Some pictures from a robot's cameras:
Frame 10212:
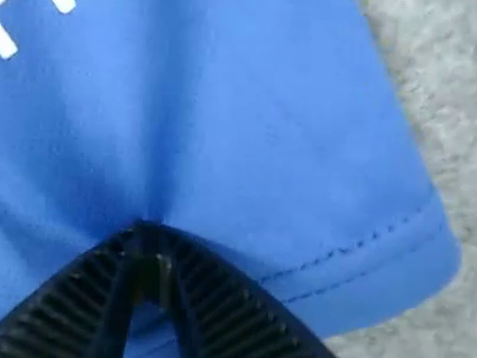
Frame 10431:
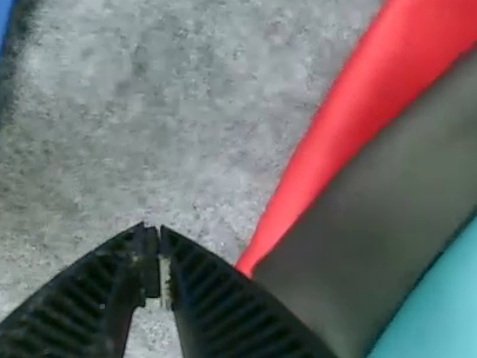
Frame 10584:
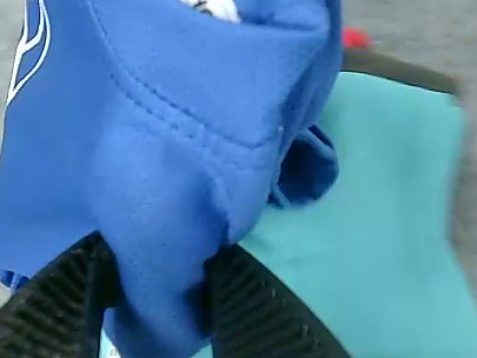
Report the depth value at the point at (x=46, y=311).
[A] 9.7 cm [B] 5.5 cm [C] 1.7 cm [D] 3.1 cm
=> A
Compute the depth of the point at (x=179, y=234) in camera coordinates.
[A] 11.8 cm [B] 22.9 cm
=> A
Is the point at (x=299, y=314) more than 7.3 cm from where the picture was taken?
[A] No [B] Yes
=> B
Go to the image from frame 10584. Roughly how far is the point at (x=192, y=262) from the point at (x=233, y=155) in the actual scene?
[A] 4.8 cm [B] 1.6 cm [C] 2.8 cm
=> C
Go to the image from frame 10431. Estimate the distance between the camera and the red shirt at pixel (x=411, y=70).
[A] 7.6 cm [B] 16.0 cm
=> B
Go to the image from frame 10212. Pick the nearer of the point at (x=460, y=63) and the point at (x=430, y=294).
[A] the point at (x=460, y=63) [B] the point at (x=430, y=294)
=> A
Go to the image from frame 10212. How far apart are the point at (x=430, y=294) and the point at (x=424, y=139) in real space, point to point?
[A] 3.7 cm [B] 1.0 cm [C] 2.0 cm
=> A
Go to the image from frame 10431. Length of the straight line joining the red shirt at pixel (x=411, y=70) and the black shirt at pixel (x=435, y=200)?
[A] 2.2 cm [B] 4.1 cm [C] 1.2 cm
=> B
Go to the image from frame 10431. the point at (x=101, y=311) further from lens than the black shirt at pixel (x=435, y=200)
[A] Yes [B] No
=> B
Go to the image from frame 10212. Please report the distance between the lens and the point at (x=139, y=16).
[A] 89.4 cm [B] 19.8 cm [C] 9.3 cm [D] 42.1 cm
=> C
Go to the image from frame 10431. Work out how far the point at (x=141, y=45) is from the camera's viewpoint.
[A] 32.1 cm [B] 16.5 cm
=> B
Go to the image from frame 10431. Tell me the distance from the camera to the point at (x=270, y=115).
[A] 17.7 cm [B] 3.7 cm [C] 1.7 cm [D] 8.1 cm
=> A
